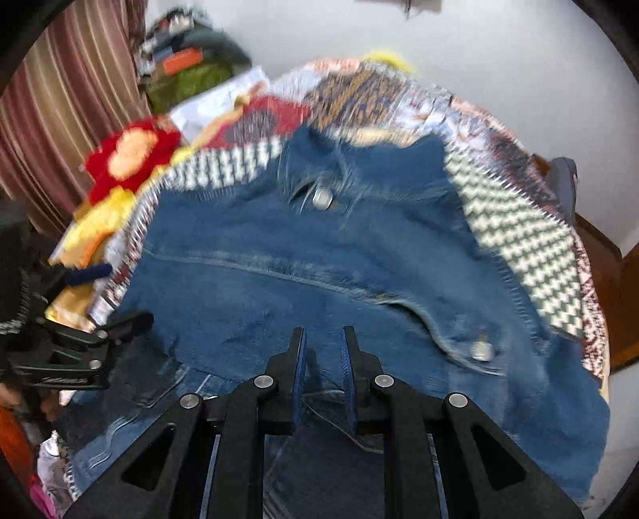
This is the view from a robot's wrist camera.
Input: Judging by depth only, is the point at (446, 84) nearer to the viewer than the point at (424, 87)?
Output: no
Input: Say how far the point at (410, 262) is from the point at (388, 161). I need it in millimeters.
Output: approx. 109 mm
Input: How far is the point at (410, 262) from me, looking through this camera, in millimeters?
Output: approx. 196 mm
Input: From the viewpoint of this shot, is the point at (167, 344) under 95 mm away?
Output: no
